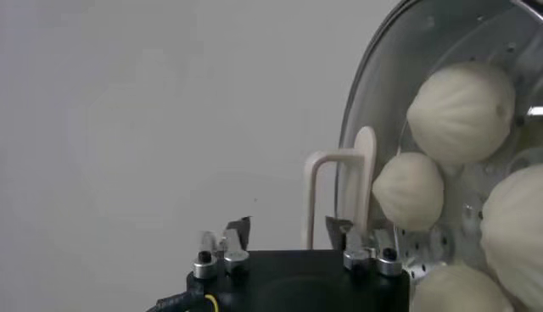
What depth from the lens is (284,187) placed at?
0.512m

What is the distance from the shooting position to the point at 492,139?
187 millimetres

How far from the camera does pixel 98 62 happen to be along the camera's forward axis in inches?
18.67

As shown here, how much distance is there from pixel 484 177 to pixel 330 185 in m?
0.313

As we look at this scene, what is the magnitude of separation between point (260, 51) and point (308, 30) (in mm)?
90

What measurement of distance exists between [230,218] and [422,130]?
0.381m

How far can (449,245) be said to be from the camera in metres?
0.244

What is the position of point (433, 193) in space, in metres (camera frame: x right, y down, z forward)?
(0.141, 0.031, 0.245)

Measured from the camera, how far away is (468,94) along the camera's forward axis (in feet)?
0.613

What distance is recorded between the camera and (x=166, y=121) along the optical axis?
489mm

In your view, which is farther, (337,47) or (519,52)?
(337,47)

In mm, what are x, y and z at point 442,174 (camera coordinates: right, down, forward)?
(155, 14, 256)

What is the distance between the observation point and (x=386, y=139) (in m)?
0.302

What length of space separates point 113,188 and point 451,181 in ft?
1.683

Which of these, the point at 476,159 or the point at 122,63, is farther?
the point at 122,63

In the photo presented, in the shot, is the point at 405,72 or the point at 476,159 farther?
the point at 405,72

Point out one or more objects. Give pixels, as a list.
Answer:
- handle (365, 174)

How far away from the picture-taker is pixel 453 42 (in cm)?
22.8
